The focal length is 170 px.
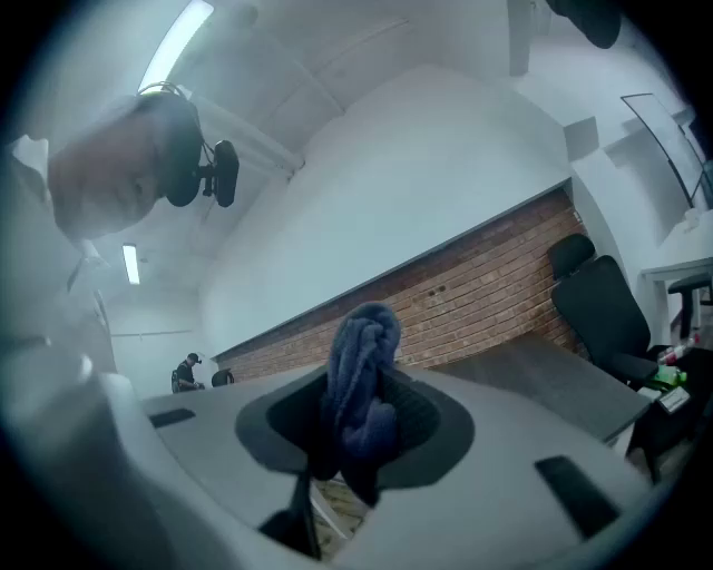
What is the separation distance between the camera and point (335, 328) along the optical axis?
1.335m

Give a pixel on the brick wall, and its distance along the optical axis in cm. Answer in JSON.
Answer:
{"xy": [478, 300], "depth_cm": 84.1}

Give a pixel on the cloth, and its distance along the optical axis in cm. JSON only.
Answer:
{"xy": [362, 374], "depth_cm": 8.7}

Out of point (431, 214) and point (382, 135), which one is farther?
point (382, 135)

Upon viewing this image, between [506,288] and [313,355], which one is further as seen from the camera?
[313,355]

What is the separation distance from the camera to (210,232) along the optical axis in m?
2.096

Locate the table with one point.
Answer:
(557, 383)

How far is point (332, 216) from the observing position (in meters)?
1.228

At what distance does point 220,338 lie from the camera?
94.46 inches

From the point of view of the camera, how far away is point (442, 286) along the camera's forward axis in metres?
0.951

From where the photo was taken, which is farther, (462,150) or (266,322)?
(266,322)

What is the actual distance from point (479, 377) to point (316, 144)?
2207 mm

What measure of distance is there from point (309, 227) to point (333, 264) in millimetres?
427

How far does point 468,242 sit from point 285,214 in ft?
5.136

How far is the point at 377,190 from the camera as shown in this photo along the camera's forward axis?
3.450 ft

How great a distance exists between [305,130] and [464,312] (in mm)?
2162

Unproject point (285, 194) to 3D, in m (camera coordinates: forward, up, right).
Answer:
(1.565, 0.898, -0.718)

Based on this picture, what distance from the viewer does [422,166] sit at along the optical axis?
2.943 ft

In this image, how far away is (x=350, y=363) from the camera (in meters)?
0.088

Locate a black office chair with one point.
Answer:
(602, 307)

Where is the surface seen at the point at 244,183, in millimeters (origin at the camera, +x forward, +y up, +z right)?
(1685, 1204, -1361)
